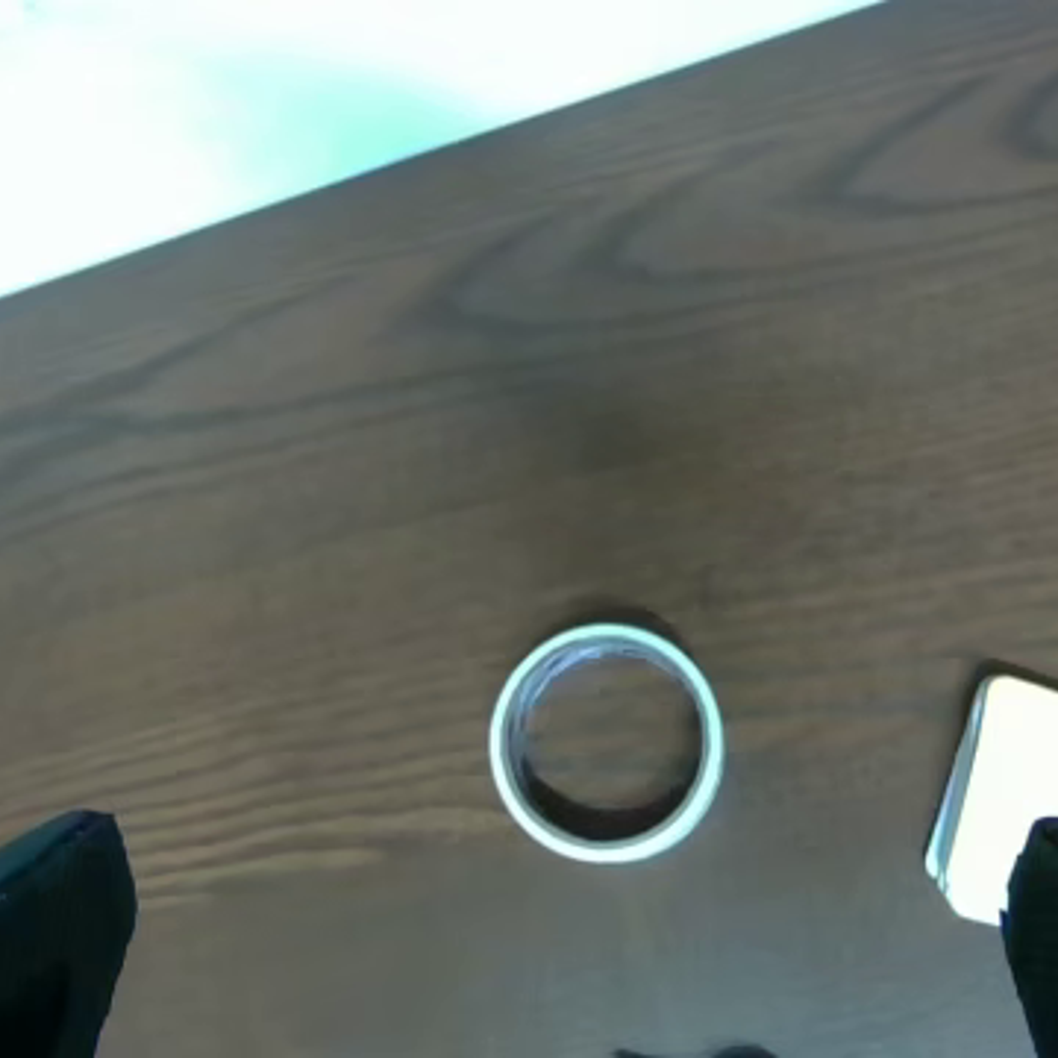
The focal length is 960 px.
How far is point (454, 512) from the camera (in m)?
0.441
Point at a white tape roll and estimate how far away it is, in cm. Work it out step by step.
Pixel: (595, 642)
Edge pixels: (605, 624), (605, 862)
Size in the image = 862 - 624 = 238 px
Physical size: about 9.0 cm
Depth = focal length * physical size / size in the image = 960 * 9.0 / 238 = 36.3 cm
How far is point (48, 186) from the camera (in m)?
0.487
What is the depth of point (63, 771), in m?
0.438
